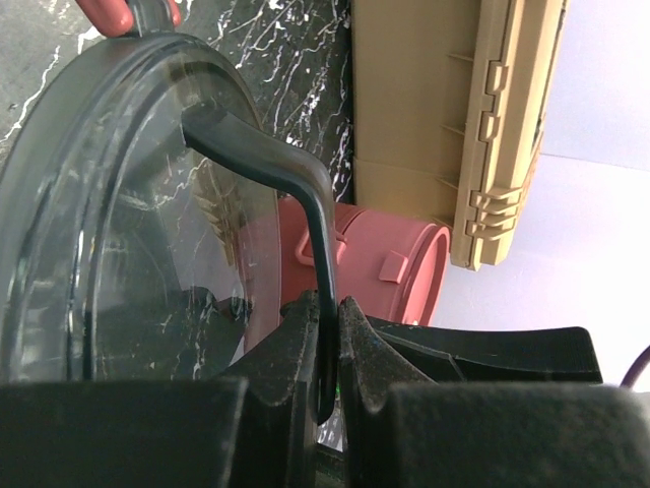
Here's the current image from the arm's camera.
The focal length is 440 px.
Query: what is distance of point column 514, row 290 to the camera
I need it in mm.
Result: about 874 mm
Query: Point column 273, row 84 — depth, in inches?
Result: about 16.0 in
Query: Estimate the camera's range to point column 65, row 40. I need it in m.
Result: about 0.239 m
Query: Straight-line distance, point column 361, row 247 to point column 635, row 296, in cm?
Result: about 71.3 cm
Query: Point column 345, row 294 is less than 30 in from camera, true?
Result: yes
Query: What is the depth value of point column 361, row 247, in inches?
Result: about 14.1 in
